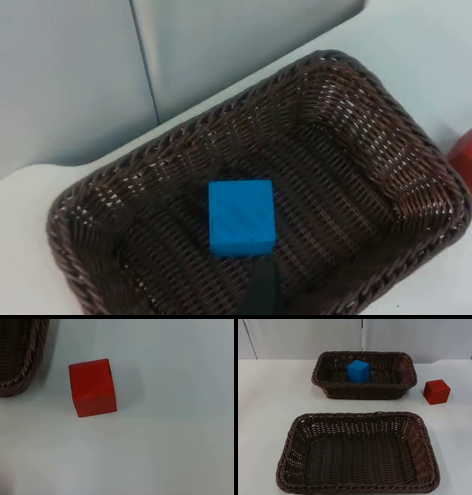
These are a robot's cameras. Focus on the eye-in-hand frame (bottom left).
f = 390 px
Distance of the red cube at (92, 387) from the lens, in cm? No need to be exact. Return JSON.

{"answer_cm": 45}

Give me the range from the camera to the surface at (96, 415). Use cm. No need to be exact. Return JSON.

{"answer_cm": 48}

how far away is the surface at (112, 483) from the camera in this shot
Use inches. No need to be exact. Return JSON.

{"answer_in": 17}

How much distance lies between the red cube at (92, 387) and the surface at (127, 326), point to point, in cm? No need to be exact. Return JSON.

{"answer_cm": 14}

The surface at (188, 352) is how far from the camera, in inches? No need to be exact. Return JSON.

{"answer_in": 20}

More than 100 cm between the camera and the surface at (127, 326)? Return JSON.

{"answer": false}

